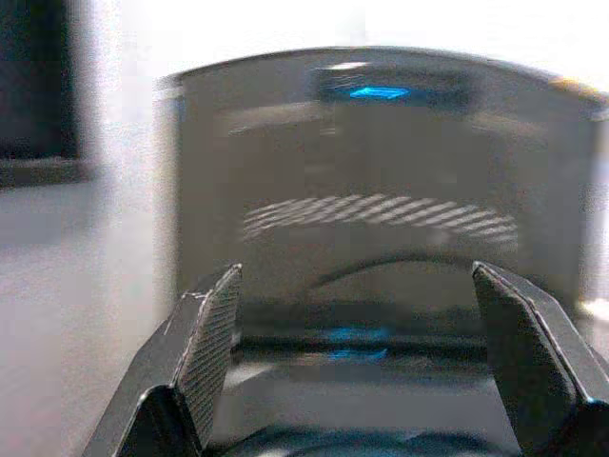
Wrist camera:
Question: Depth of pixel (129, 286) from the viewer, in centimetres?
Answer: 57.5 cm.

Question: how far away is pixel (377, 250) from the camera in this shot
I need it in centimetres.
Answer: 40.8 cm.

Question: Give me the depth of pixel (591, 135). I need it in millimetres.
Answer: 384 mm.

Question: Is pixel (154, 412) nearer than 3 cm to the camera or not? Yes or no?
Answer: No.

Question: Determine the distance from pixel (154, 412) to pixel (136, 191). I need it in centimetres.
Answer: 54.0 cm.

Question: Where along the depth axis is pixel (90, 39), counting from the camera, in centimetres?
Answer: 51.9 cm.

